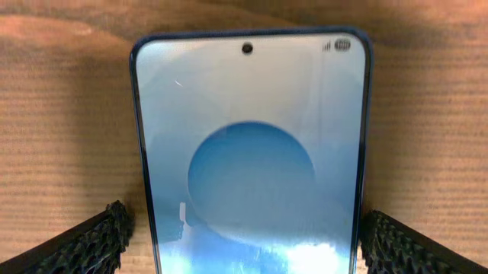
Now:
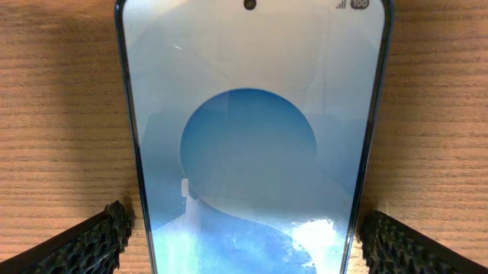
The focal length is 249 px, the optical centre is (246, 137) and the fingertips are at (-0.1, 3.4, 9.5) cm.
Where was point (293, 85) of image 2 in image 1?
[289, 117]
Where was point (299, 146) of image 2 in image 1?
[297, 172]
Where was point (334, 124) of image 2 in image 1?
[329, 151]
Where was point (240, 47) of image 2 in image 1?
[240, 86]
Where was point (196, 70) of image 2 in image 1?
[200, 107]
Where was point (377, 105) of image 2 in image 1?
[366, 130]
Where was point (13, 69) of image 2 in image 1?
[30, 100]
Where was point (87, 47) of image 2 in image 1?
[101, 83]
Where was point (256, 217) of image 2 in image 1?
[259, 241]
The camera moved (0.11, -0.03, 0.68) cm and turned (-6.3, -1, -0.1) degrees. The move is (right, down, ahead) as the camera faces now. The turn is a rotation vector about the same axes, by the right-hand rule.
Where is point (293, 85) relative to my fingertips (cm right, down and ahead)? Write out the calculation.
Same point in image 1: (289, 117)
Lens distortion: small
Without the rotation = (289, 117) rotated by (6.3, 1, 0.1) degrees = (294, 89)
Parallax in y = 89 - 85 = 4 px, too small to triangulate
Depth by eye ~ 7.8 cm
Right of the camera = (x - centre x) * depth / focal length = (293 - 246) * 7.8 / 249 = 1.5 cm
Down from the camera = (y - centre y) * depth / focal length = (85 - 137) * 7.8 / 249 = -1.6 cm
From the fingertips = (right, down, depth) - fingertips = (1.5, -1.6, 7.8) - (-0.1, 3.4, 9.5) = (1.6, -5.0, -1.7) cm
Would closing now pinch that exact spot? no
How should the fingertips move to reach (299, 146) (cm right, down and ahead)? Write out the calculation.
Same point in image 1: (297, 172)
Lens distortion: small
Without the rotation = (297, 172) rotated by (6.3, 1, 0.1) degrees = (301, 145)
Parallax in x = 301 - 299 = 2 px, too small to triangulate
Depth by eye ~ 8.4 cm
Right of the camera = (x - centre x) * depth / focal length = (299 - 246) * 8.4 / 249 = 1.8 cm
Down from the camera = (y - centre y) * depth / focal length = (146 - 137) * 8.4 / 249 = 0.3 cm
From the fingertips = (right, down, depth) - fingertips = (1.8, 0.3, 8.4) - (-0.1, 3.4, 9.5) = (1.9, -3.1, -1.1) cm
Would closing now pinch that exact spot? no
